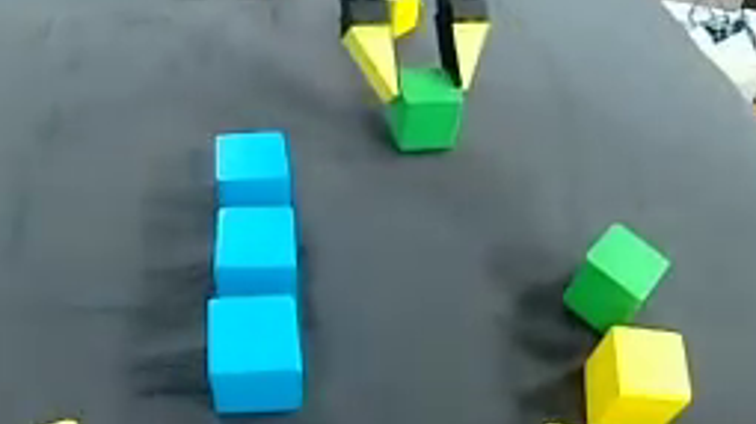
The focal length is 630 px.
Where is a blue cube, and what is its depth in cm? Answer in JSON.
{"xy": [256, 354], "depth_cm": 20.0}
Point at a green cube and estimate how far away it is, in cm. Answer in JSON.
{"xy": [624, 268], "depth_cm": 22.8}
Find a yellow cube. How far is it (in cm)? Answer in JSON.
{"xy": [638, 386], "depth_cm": 19.0}
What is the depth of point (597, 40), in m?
0.415
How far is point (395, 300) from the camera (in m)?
0.254
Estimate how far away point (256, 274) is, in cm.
22.7
